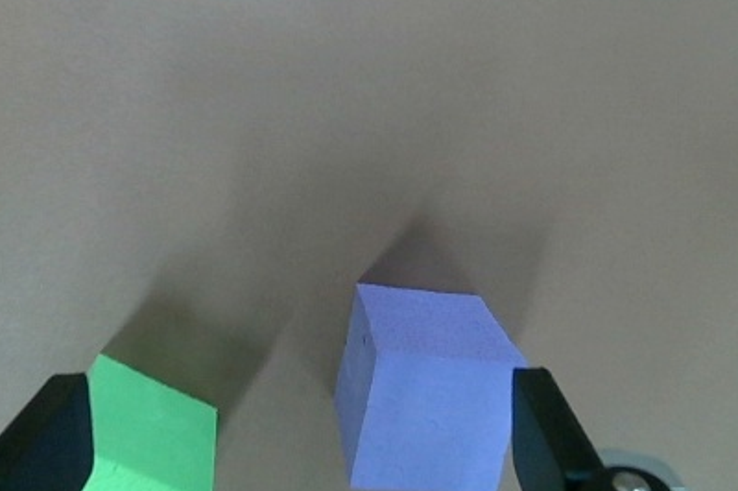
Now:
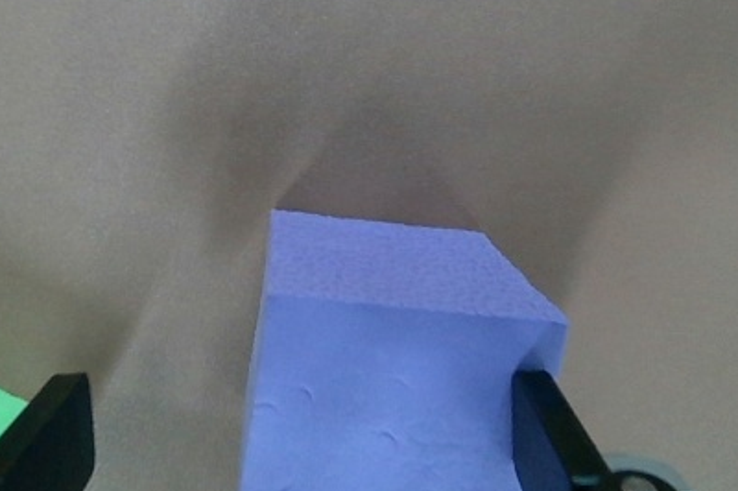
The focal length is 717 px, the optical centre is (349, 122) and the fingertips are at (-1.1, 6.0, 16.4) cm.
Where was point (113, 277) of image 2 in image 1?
[258, 323]
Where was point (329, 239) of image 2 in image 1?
[394, 306]
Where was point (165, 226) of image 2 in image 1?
[290, 291]
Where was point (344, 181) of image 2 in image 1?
[398, 265]
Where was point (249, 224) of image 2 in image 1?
[341, 290]
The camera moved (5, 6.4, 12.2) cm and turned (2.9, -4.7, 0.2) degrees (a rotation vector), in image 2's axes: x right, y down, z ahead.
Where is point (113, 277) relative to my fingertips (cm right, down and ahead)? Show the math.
Match in image 1: (258, 323)
Lens distortion: small
With the camera's turn undone = (258, 323) rotated by (-2.9, 4.7, -0.2) degrees = (317, 361)
Parallax in x = 317 − 113 = 204 px
Pixels from centre = 317 − 349 = -32 px
Depth = (focal length × move right − pixels from centre × move ahead) / parallax = (717 × 5 − (-32) × 12.2) / 204 = (3585 − (-390.4)) / 204 = 3975.4 / 204 = 19.5 cm
Right of the camera = (x − centre x) × depth / focal length = (113 − 349) × 19.5 / 717 = -6.4 cm
Down from the camera = (y − centre y) × depth / focal length = (277 − 122) × 19.5 / 717 = 4.2 cm
Offset = (right, down, depth) − fingertips = (-6.4, 4.2, 19.5) − (-1.1, 6.0, 16.4) = (-5.3, -1.8, 3.1) cm
Between the fingers? no
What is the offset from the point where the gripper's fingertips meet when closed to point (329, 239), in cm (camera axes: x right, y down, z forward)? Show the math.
Match in image 1: (394, 306)
Lens distortion: small
With the camera's turn undone = (394, 306) rotated by (-2.9, 4.7, -0.2) degrees = (455, 347)
Parallax in x = 455 − 329 = 126 px
Pixels from centre = 455 − 349 = 106 px
Depth = (focal length × move right − pixels from centre × move ahead) / parallax = (717 × 5 − 106 × 12.2) / 126 = (3585 − 1293.2) / 126 = 2291.8 / 126 = 18.2 cm
Right of the camera = (x − centre x) × depth / focal length = (329 − 349) × 18.2 / 717 = -0.5 cm
Down from the camera = (y − centre y) × depth / focal length = (239 − 122) × 18.2 / 717 = 3.0 cm
Offset = (right, down, depth) − fingertips = (-0.5, 3.0, 18.2) − (-1.1, 6.0, 16.4) = (0.6, -3.0, 1.8) cm
Between the fingers? no
